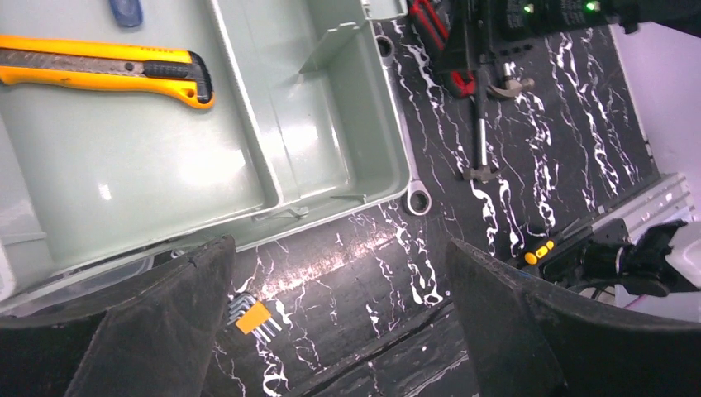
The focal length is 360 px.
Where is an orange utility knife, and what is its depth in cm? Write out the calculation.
Position in the image: (83, 65)
Endpoints: (104, 90), (110, 43)
Apparent size = sqrt((110 - 104)^2 + (90 - 43)^2) = 47 px
True size ≈ 3.0 cm
Distance from the camera = focal length * true size / apparent size = 360 * 3.0 / 47 = 23.0 cm
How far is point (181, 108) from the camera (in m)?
0.252
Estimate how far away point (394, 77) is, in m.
0.461
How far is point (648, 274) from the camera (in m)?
0.448
